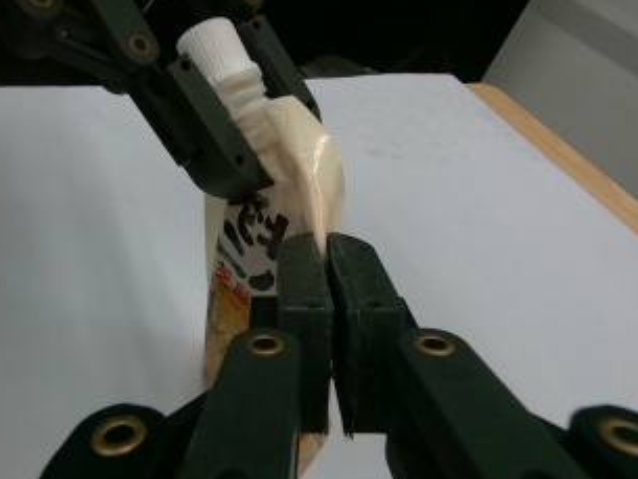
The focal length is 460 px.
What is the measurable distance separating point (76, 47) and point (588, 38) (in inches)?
61.16

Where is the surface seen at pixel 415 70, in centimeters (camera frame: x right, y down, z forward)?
(29.9, -53.3, 146.0)

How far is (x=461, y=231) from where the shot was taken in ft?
1.14

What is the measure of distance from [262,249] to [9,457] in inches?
5.91

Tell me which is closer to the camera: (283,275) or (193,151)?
(283,275)

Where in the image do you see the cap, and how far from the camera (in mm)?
[218,42], 122 mm

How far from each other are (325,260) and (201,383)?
0.14 metres

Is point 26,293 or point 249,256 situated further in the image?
point 26,293

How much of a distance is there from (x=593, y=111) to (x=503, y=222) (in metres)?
1.25

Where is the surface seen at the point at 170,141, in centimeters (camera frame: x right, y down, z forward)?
(-4.1, -2.7, 12.4)

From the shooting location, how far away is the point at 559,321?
0.31m

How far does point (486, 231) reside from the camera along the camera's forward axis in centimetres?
35.5

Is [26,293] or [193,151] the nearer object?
[193,151]

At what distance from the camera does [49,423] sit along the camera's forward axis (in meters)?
0.19

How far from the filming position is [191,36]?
0.12m

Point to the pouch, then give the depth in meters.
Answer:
(258, 252), 0.130 meters

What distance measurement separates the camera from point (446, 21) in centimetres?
132.9

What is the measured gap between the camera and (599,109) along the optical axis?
1.36m

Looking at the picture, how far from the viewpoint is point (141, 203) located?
290mm
